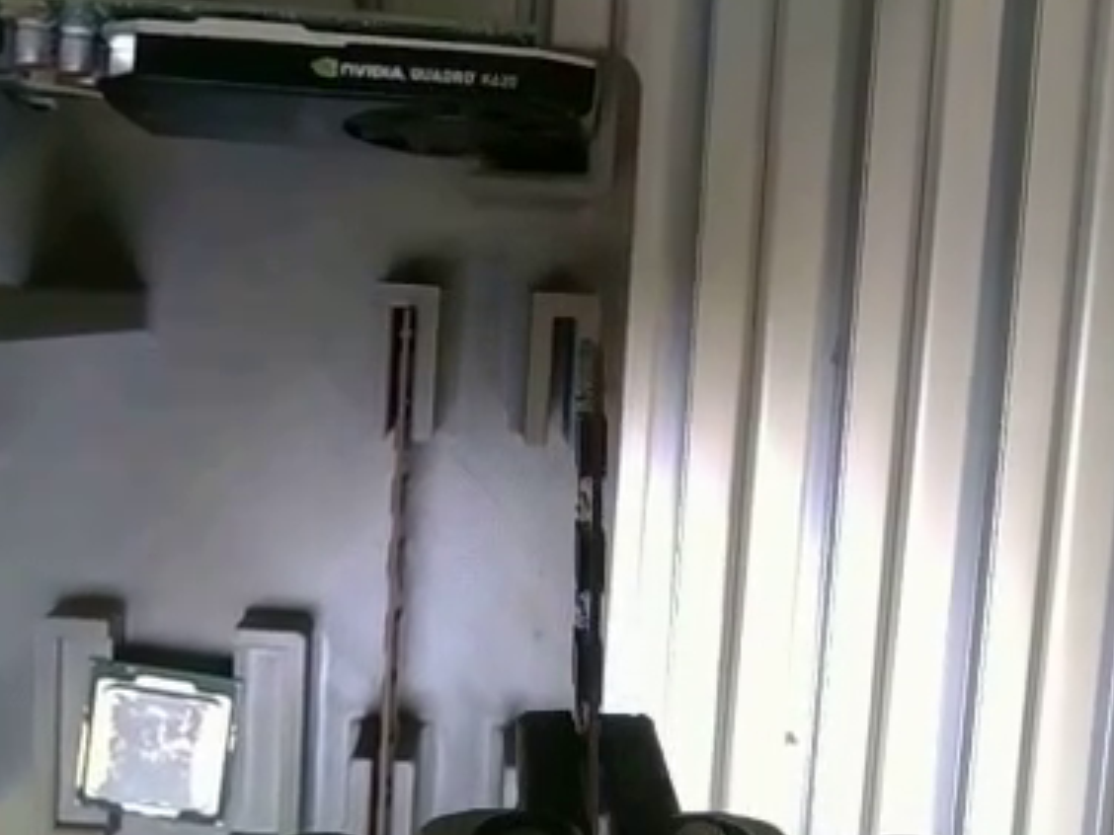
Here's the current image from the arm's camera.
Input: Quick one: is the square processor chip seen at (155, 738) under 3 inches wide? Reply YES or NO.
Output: YES.
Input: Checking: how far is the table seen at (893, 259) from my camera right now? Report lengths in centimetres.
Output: Roughly 28.9 centimetres.
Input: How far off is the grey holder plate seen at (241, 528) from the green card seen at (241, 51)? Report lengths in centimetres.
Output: Roughly 12.5 centimetres.
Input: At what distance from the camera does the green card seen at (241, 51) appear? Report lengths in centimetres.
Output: Roughly 20.5 centimetres.
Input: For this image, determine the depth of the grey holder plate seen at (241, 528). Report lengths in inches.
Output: Roughly 11.3 inches.
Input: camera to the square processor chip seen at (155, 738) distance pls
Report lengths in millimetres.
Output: Roughly 280 millimetres.
